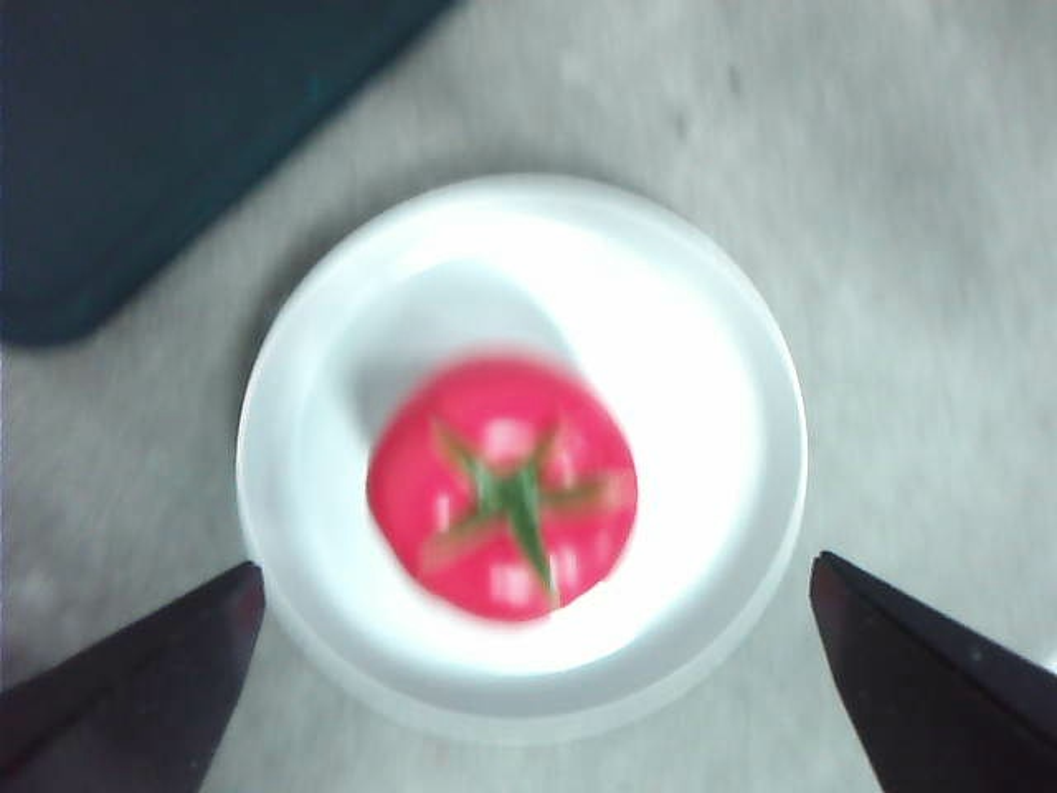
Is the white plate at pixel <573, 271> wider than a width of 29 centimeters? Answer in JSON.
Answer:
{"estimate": false}
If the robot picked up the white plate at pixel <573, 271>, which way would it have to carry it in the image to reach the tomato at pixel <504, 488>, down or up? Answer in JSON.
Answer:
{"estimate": "down"}
